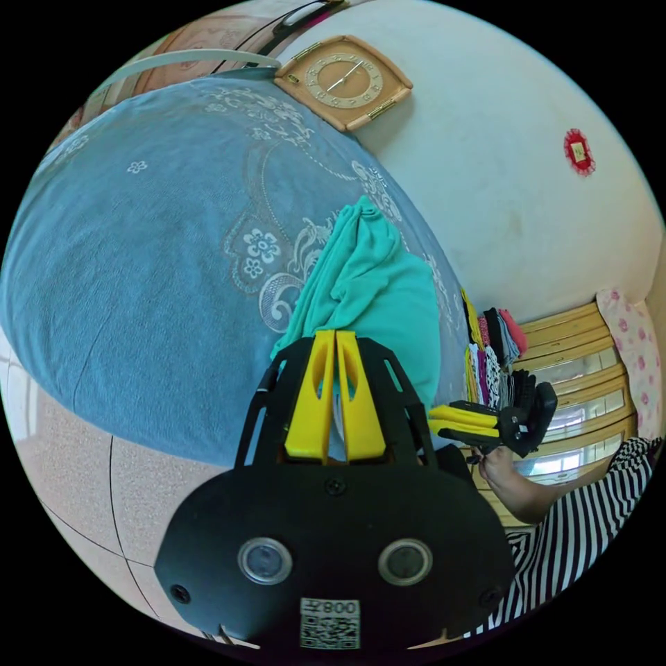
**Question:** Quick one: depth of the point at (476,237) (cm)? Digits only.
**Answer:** 93.8

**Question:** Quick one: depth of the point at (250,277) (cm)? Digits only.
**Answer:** 17.8

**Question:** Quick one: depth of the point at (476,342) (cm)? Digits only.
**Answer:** 103.5

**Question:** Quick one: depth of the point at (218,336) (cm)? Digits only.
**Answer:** 14.6

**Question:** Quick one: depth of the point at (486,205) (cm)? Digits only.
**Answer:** 73.2

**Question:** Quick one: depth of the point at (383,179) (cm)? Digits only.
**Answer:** 62.0

